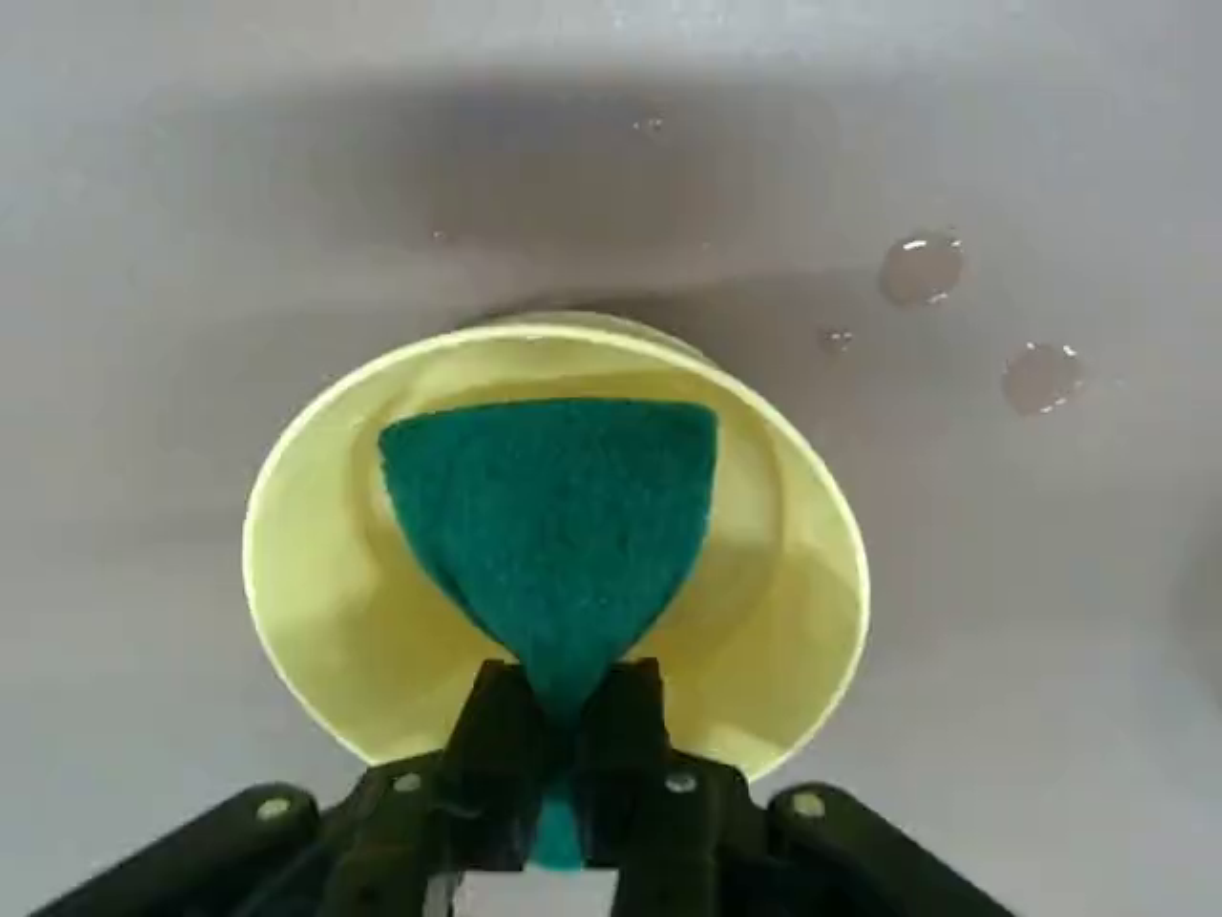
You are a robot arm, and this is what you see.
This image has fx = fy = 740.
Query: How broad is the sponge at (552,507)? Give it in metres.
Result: ~0.049 metres
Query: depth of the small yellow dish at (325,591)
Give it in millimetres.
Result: ~158 millimetres
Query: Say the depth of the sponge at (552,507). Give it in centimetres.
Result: ~13.1 centimetres
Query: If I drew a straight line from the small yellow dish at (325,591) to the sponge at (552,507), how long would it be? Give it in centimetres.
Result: ~6.1 centimetres
